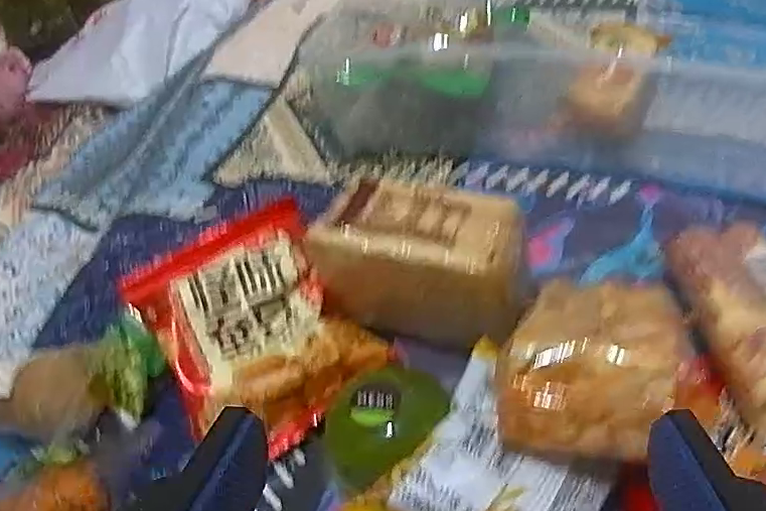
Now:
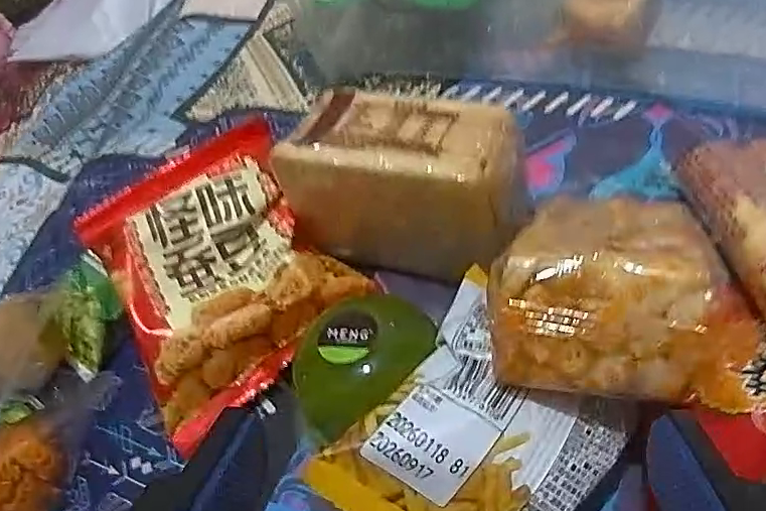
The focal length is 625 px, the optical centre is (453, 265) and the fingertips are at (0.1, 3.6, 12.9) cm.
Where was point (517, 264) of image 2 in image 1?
[520, 350]
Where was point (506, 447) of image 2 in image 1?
[507, 496]
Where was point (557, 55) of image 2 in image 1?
[560, 137]
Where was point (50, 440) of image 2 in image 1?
[97, 482]
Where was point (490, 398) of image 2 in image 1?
[495, 457]
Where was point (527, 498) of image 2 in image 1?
out of view
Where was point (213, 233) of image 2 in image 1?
[250, 302]
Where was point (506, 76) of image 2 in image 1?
[513, 154]
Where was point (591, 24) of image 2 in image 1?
[592, 111]
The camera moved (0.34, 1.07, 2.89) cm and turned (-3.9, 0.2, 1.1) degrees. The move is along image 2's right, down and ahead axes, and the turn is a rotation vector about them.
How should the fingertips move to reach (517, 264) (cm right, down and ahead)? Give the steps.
Same point in image 1: (520, 350)
Lens distortion: small
With the camera's turn undone = (520, 350) rotated by (3.9, -0.2, -1.1) degrees = (519, 306)
Shift in y = 306 - 264 = 42 px
Pixels from centre = 306 - 265 = 41 px
Depth = (focal length * move down - pixels from centre * move ahead) / shift = (625 * 1.07 - 41 * 2.89) / 42 = (668.75 - 118.49) / 42 = 550.26 / 42 = 13.1 cm
Right of the camera = (x - centre x) * depth / focal length = (517 - 453) * 13.1 / 625 = 1.3 cm
Down from the camera = (y - centre y) * depth / focal length = (264 - 265) * 13.1 / 625 = 0.0 cm
From the fingertips = (right, down, depth) - fingertips = (1.3, 0.0, 13.1) - (0.1, 3.6, 12.9) = (1.2, -3.6, 0.2) cm
Between the fingers? no
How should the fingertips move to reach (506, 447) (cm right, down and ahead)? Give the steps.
Same point in image 1: (507, 496)
Lens distortion: small
With the camera's turn undone = (507, 496) rotated by (3.9, -0.2, -1.1) degrees = (508, 448)
Shift in x = 508 - 506 = 2 px, too small to triangulate
Depth by eye: about 13.3 cm
Right of the camera = (x - centre x) * depth / focal length = (506 - 453) * 13.3 / 625 = 1.1 cm
Down from the camera = (y - centre y) * depth / focal length = (447 - 265) * 13.3 / 625 = 3.9 cm
From the fingertips = (right, down, depth) - fingertips = (1.1, 3.9, 13.3) - (0.1, 3.6, 12.9) = (1.0, 0.3, 0.4) cm
Between the fingers? yes
